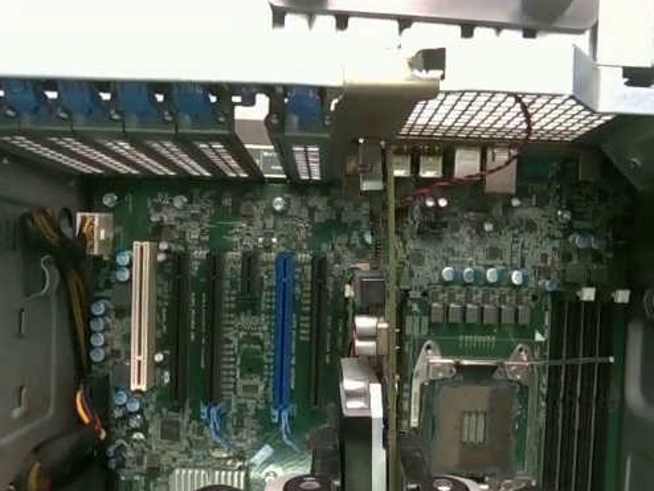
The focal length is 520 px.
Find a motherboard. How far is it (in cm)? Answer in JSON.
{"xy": [236, 287], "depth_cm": 30.9}
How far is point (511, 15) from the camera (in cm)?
32.3
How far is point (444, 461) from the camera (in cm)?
31.1
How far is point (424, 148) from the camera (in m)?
0.292
